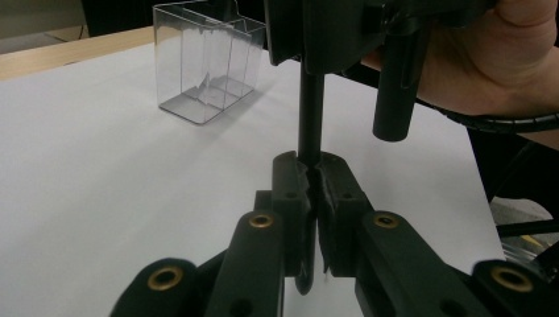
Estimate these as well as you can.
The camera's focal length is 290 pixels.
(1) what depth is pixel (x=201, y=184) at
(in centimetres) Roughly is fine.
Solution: Estimated at 23cm.
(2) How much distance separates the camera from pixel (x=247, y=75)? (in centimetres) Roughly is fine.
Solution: Roughly 34cm from the viewpoint.
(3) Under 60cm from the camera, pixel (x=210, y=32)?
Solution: Yes
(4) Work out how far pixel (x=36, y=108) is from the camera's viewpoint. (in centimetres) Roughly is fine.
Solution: Somewhere near 26cm.
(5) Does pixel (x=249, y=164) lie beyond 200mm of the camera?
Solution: Yes
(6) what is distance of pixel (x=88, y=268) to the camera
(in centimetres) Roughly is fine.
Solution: 16cm or so.
